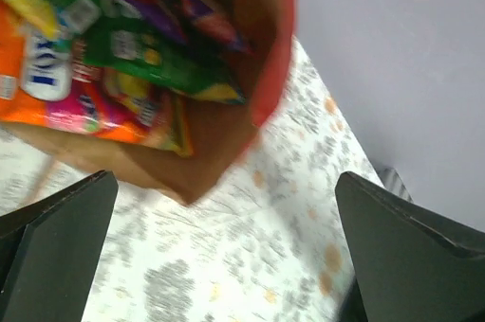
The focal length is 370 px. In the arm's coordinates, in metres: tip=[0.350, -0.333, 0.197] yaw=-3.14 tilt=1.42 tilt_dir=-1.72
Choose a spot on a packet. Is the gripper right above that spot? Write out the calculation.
Packet: at (26, 80)
Spot straight below the gripper: (49, 244)
Offset right in the picture ≈ -0.051 m
Offset up in the picture ≈ 0.110 m
Picture right, in the arm's axes = (cos(yaw), sin(yaw)) = (cos(-3.14), sin(-3.14)) = (-1.000, -0.002)
Picture up, in the arm's axes = (-sin(yaw), cos(yaw)) = (0.002, -1.000)
Move = offset right × picture right + offset up × picture up = -0.051 × (-1.000, -0.002) + 0.110 × (0.002, -1.000) = (0.051, -0.110) m
New position = tip + move = (0.350, -0.333) + (0.051, -0.110) = (0.401, -0.443) m
Length of the move = √(0.051² + (-0.110)²) = 0.121 m
Lined up (within 0.02 m)? 0.121 ≥ 0.02, so no
